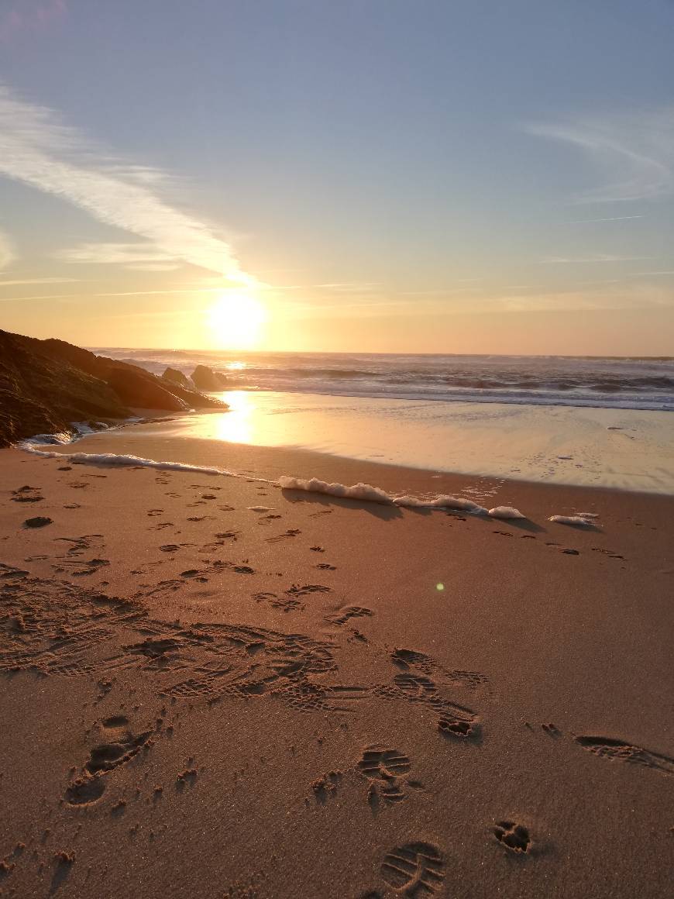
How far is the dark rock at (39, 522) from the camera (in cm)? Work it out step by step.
Endpoints: (23, 523), (52, 521)
Physical size ≈ 20.8 cm
Size in the image = √((52 − 23)² + (523 − 521)²) = 29 px
Focal length ≈ 620 px
Depth = focal length × physical size ÷ size in the image = 620 × 20.8 ÷ 29 = 444.7 cm
